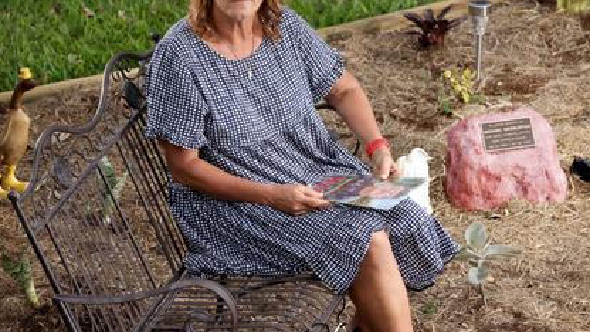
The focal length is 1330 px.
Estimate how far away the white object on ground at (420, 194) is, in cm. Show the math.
Endpoints: (424, 149), (426, 212)
Physical size ≈ 25.8 cm
Size in the image = √((426 − 424)² + (212 − 149)²) = 63 px
Depth = focal length × physical size ÷ size in the image = 1330 × 25.8 ÷ 63 = 544.7 cm
